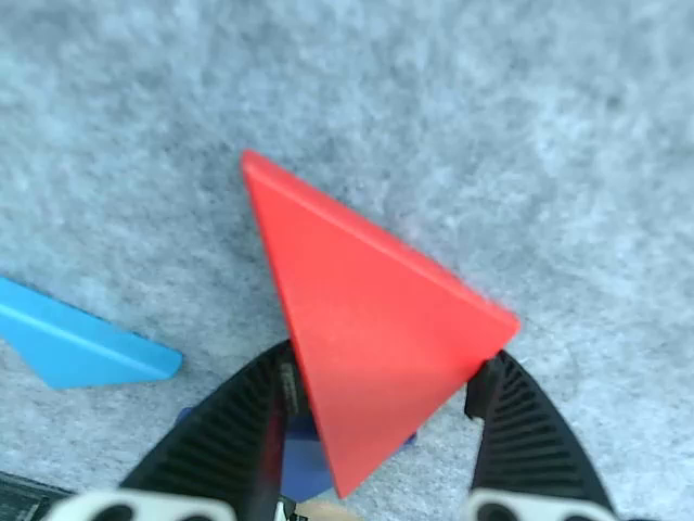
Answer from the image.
depth of pixel (625, 330) - 10.9 cm
pixel (600, 180) distance from the red triangle at (369, 359) - 5.5 cm
distance camera to the red triangle at (369, 359) - 9.9 cm
depth of the light blue triangle at (76, 347) - 11.3 cm
more distant: pixel (600, 180) or pixel (59, 270) - pixel (59, 270)
pixel (358, 162) z-depth - 8.8 cm
estimated depth of pixel (84, 437) - 15.2 cm
true distance pixel (84, 437) to the light blue triangle at (76, 347) - 5.6 cm
